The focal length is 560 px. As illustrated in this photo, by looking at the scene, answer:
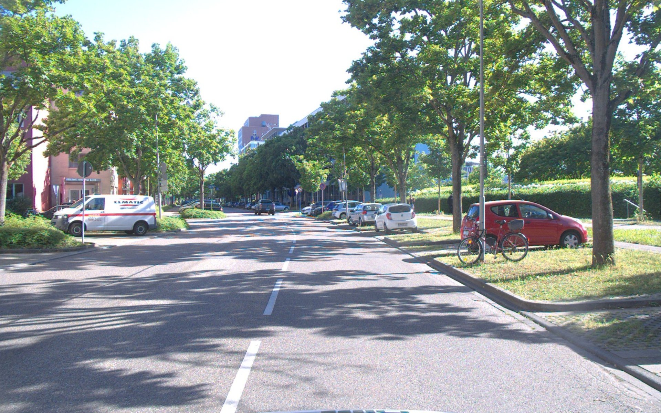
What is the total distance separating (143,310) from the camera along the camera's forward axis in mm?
8172

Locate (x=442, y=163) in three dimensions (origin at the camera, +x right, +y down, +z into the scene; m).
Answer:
(8.01, -2.84, 41.67)

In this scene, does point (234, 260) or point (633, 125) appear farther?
point (633, 125)

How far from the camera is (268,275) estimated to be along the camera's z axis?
11.9m

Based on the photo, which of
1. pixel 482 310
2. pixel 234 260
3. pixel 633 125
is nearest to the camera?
pixel 482 310

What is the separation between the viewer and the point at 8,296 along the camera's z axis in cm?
982

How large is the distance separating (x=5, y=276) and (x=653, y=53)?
47.8 feet

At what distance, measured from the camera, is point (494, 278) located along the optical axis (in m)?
11.0

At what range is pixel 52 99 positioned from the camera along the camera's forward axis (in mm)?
19084

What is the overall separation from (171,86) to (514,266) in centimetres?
2625

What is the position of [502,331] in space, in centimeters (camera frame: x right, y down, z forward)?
(206, 152, 686)

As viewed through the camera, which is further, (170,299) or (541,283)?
(541,283)

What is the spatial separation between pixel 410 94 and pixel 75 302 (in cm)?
1334

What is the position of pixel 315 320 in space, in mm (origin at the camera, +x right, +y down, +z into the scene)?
(-272, 1483, 7362)

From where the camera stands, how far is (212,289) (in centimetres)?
1010

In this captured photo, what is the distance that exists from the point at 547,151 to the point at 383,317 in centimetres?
5270

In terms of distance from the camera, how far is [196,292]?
391 inches

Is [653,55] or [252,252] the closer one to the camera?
[653,55]

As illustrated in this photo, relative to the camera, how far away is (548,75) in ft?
50.8

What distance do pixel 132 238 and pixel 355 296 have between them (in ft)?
63.8

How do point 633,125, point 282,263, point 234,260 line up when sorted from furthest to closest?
point 633,125
point 234,260
point 282,263

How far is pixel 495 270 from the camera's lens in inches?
469

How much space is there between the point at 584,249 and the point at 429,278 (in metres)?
5.45
